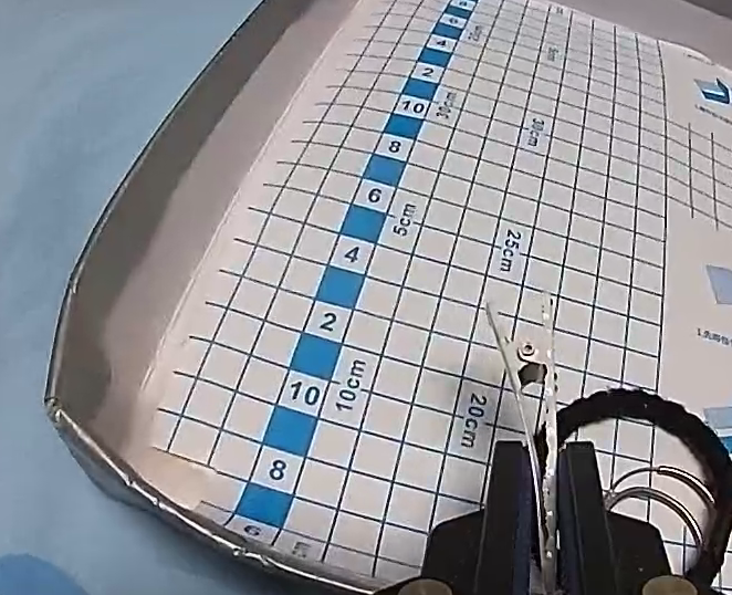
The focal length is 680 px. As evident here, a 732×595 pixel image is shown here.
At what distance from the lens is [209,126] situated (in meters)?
0.166

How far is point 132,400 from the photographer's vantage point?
0.449 ft

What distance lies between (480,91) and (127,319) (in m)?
0.137

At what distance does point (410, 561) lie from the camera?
12.6 centimetres

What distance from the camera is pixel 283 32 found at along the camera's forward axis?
0.197 metres

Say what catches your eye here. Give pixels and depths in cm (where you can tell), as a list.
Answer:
- white clip (526, 373)
- tray (110, 229): 13.3 cm

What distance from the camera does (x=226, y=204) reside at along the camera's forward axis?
0.171m

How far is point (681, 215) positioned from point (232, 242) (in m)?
0.131

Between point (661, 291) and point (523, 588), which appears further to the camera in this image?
point (661, 291)

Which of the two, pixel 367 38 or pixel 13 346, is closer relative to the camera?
pixel 13 346

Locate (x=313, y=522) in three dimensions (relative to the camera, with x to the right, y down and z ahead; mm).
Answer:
(-12, 44, 130)

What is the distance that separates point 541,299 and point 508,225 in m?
0.025

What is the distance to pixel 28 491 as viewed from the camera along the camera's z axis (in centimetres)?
13.1

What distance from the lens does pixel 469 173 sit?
0.621 feet

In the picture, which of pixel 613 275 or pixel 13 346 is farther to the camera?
pixel 613 275

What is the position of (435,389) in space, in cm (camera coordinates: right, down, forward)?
(1.5, 2.0, 14.8)

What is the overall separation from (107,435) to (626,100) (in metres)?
0.200

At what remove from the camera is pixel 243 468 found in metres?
0.136
